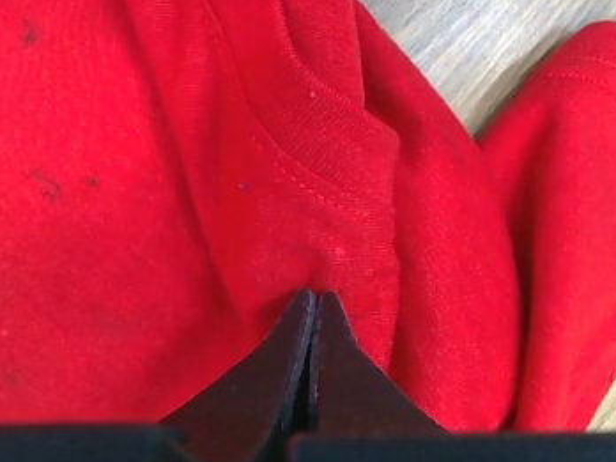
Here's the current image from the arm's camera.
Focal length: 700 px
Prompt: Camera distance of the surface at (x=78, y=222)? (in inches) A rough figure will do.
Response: 7 inches

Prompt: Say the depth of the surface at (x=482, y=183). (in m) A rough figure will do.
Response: 0.18 meters

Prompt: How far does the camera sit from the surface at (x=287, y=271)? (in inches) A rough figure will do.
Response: 6 inches

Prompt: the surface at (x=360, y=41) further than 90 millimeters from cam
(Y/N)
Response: Y

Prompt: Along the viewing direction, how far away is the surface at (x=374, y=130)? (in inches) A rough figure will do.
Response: 6 inches

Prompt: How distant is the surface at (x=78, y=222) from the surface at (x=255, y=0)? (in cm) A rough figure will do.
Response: 7 centimeters

